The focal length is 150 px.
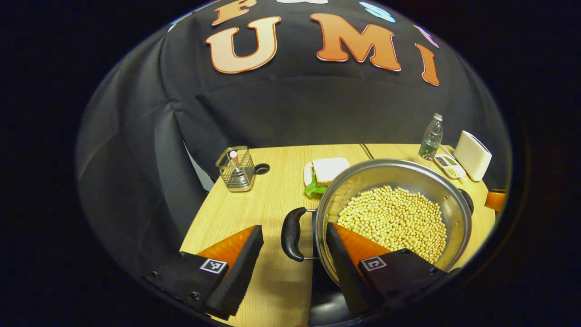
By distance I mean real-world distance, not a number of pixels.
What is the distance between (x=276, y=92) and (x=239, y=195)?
432 mm

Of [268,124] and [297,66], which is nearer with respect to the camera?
[297,66]

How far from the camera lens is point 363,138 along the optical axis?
0.591 metres

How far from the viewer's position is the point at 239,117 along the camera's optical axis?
57.2 centimetres

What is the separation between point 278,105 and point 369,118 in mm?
385

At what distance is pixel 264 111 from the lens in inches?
21.46

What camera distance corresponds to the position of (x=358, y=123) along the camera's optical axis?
54.8 cm

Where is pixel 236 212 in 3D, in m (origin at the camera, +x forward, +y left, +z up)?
(0.362, 0.145, -0.146)

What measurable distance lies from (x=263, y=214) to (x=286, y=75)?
51.7cm

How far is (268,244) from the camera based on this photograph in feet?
0.895

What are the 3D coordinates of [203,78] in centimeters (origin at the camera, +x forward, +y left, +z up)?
(42.0, 35.9, 41.3)

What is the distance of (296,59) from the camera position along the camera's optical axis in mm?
374

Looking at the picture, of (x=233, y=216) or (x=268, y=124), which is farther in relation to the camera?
(x=268, y=124)

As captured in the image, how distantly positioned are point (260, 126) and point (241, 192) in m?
0.339

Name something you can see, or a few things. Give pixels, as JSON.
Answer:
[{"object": "desk", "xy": [272, 200]}]

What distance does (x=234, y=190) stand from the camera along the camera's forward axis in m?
0.418

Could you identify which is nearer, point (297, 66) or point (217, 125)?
point (297, 66)

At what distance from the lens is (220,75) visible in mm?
418
